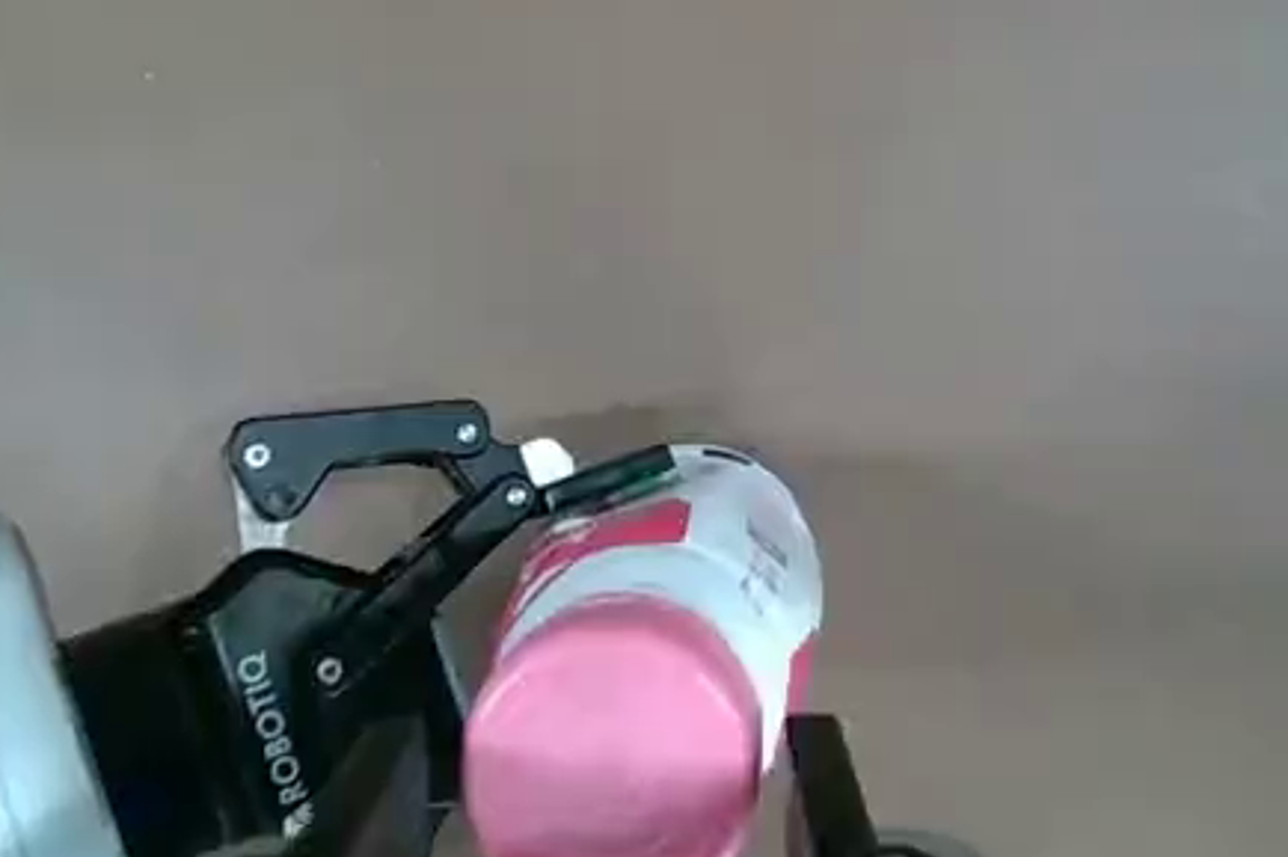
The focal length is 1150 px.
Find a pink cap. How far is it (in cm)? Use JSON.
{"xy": [615, 733], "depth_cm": 14.5}
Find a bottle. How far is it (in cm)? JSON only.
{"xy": [648, 677], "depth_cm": 14.6}
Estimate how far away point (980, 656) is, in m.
0.339
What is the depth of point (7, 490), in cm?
36.1
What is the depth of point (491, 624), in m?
0.318
